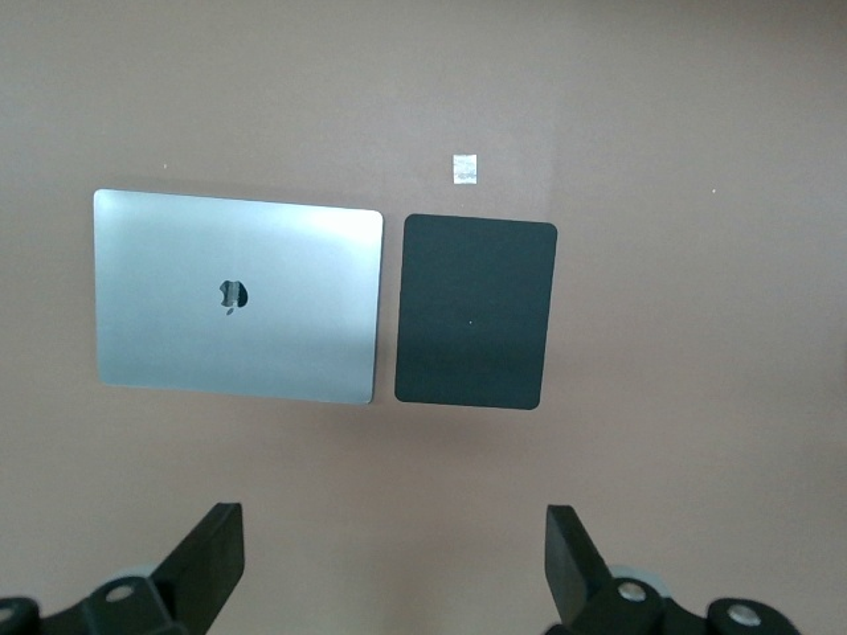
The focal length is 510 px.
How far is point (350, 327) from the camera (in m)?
0.553
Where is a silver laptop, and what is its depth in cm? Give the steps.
Position in the image: (228, 296)
Edges: (95, 286), (376, 308)
Span in pixels = sqrt((376 - 95)^2 + (308 - 286)^2) = 282 px
True span: about 30.4 cm
Distance = focal length * true span / span in pixels = 510 * 30.4 / 282 = 55.0 cm
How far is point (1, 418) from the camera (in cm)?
58.1
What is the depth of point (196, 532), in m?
0.131
